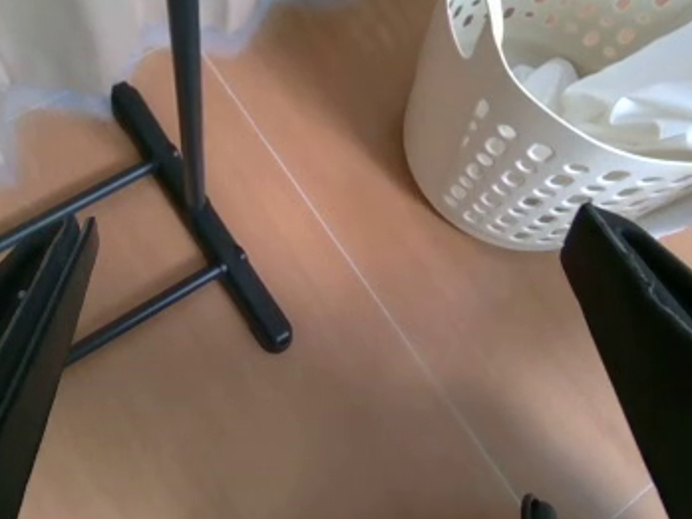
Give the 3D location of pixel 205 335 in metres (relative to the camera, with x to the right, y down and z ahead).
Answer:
(-0.171, 0.091, 0.775)

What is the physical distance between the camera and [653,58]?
737 mm

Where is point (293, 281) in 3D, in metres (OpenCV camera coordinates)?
(-0.069, 0.027, 0.819)

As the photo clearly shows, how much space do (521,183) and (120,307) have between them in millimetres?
477

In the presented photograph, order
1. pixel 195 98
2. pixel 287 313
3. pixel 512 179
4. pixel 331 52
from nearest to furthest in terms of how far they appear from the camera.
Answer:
pixel 195 98, pixel 512 179, pixel 287 313, pixel 331 52

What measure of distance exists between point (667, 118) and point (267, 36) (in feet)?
1.775

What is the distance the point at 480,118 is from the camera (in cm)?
63.0

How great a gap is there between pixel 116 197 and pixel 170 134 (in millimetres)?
113

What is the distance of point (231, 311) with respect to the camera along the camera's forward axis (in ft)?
2.595

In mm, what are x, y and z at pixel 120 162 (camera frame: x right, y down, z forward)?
(-297, -129, 830)

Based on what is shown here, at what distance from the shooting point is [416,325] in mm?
831

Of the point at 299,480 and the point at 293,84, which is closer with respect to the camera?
the point at 299,480

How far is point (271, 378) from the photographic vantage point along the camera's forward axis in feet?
2.541

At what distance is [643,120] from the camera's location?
66.2cm

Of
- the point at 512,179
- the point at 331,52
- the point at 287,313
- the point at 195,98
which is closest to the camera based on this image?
the point at 195,98

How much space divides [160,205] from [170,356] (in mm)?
196

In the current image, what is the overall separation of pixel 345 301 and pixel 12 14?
0.500 metres

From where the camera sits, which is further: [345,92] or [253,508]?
[345,92]

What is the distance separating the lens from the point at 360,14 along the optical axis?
3.204ft

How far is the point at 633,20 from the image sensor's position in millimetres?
879

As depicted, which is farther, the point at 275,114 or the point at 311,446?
the point at 275,114

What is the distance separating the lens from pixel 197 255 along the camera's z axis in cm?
80.6

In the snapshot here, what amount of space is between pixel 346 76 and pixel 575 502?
62.6 centimetres
